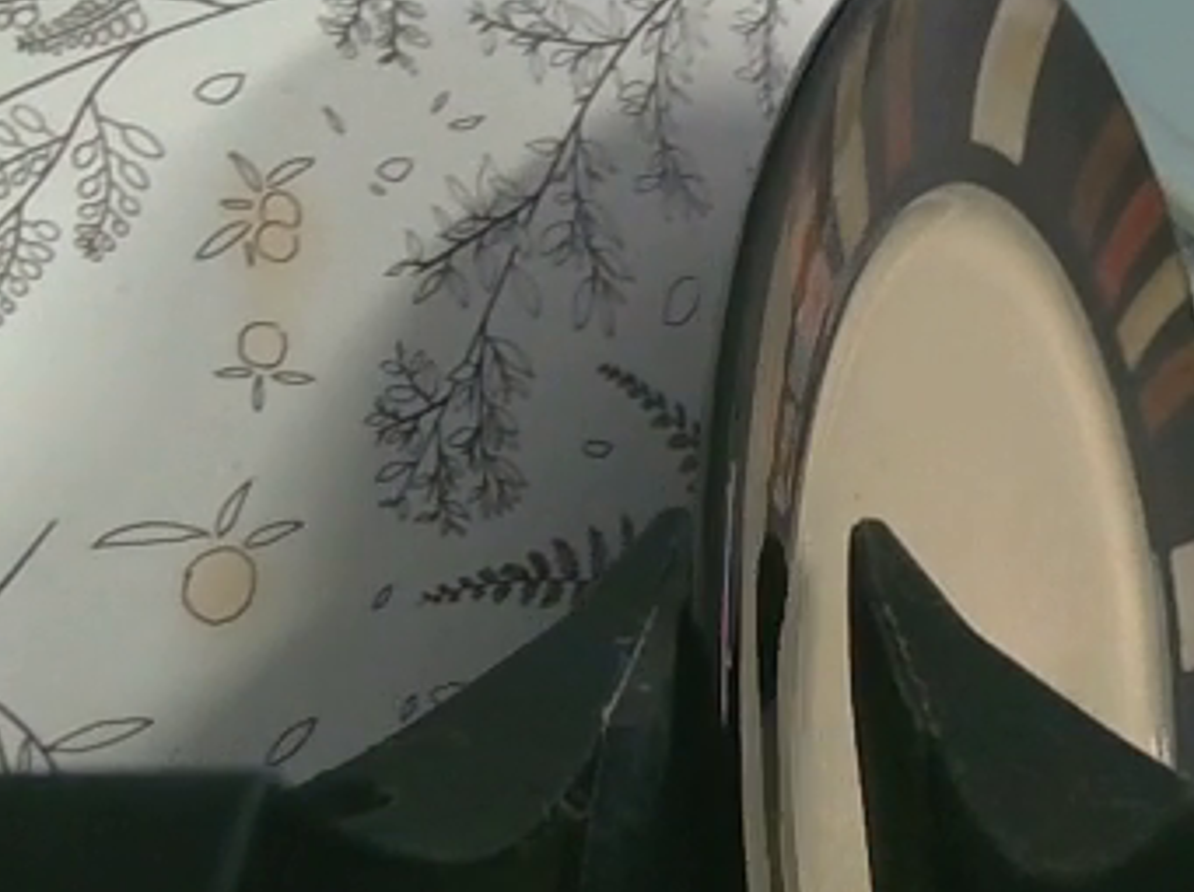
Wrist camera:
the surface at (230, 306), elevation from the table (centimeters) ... 0.0
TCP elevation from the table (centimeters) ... 4.4
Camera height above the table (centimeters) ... 14.6
